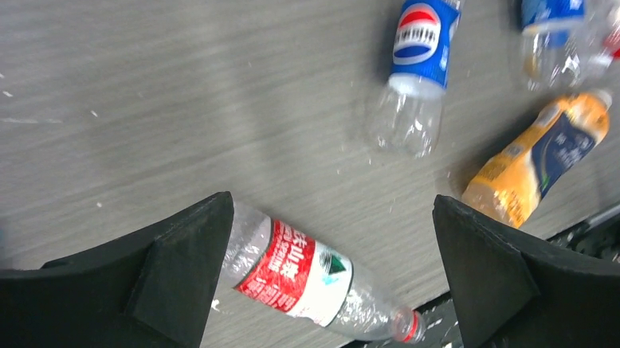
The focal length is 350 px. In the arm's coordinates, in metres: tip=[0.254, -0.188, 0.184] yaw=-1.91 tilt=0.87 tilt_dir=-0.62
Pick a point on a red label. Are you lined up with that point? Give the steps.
Red label: at (273, 284)
Spot straight below the gripper: (273, 168)
Error right in the image ~ -0.009 m
Error up in the image ~ -0.085 m
Image right, in the arm's axes = (cos(yaw), sin(yaw)) = (cos(-1.91), sin(-1.91)) = (-0.333, -0.943)
Image up, in the arm's axes = (-sin(yaw), cos(yaw)) = (0.943, -0.333)
Move = error right * image right + error up * image up = -0.009 * (-0.333, -0.943) + (-0.085) * (0.943, -0.333) = (-0.077, 0.037) m
Goal = tip + move = (0.254, -0.188) + (-0.077, 0.037) = (0.177, -0.151) m
Distance to move = sqrt((-0.077)**2 + 0.037**2) = 0.085 m
Lined up (within 0.02 m)? 0.085 >= 0.02, so no
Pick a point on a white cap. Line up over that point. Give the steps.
White cap: at (604, 93)
Spot straight below the gripper: (273, 168)
Error right in the image ~ 0.372 m
Error up in the image ~ 0.081 m
Image right, in the arm's axes = (cos(yaw), sin(yaw)) = (cos(-1.91), sin(-1.91)) = (-0.333, -0.943)
Image up, in the arm's axes = (-sin(yaw), cos(yaw)) = (0.943, -0.333)
Move = error right * image right + error up * image up = 0.372 * (-0.333, -0.943) + 0.081 * (0.943, -0.333) = (-0.047, -0.378) m
Goal = tip + move = (0.254, -0.188) + (-0.047, -0.378) = (0.207, -0.566) m
Distance to move = sqrt((-0.047)**2 + (-0.378)**2) = 0.381 m
Lined up already (within 0.02 m)? 0.381 >= 0.02, so no
